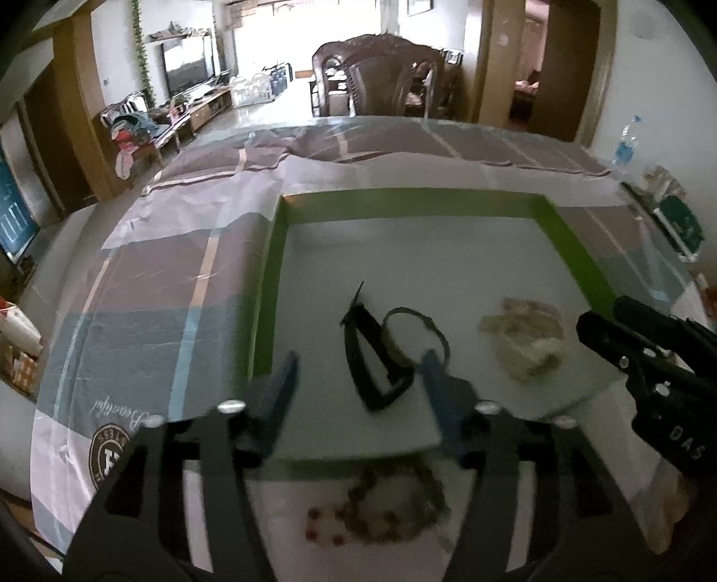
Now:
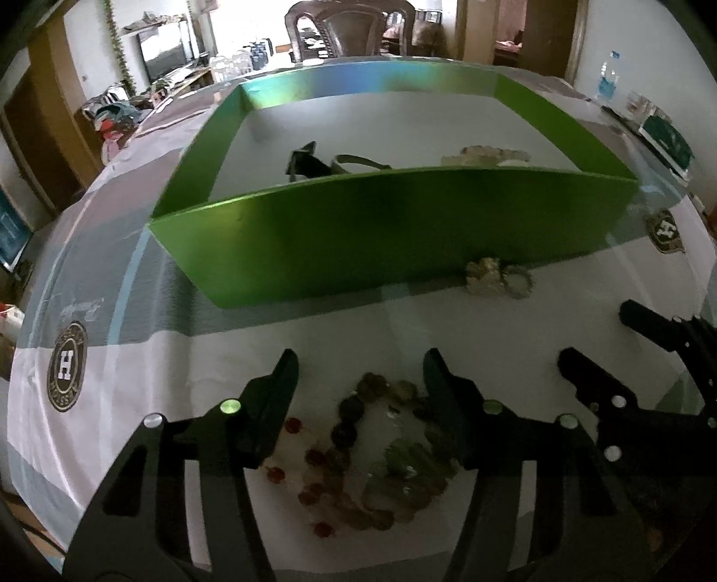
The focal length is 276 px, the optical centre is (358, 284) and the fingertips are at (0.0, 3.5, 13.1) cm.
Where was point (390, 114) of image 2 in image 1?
[432, 242]
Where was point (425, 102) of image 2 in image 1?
[465, 228]
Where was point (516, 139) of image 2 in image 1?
[547, 284]
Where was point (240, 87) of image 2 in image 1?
[283, 201]
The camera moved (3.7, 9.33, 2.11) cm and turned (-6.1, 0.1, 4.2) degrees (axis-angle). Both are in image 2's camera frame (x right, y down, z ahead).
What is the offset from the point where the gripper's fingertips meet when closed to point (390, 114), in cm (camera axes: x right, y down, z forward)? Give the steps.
Match in image 1: (432, 242)
Lens distortion: too large to triangulate
Depth by eye ≈ 23.8 cm
Right of the camera ≈ 3.2 cm
Down from the camera ≈ -17.0 cm
From the fingertips = (right, down, depth) − fingertips = (3.2, -17.0, 23.8) − (0.0, 3.5, 13.1) = (3.2, -20.5, 10.7) cm
Between the fingers? no
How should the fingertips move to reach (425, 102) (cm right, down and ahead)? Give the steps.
Match in image 1: (465, 228)
Lens distortion: too large to triangulate
Depth by eye ≈ 23.1 cm
Right of the camera ≈ 6.8 cm
Down from the camera ≈ -18.5 cm
From the fingertips = (right, down, depth) − fingertips = (6.8, -18.5, 23.1) − (0.0, 3.5, 13.1) = (6.8, -22.0, 10.0) cm
Between the fingers? no
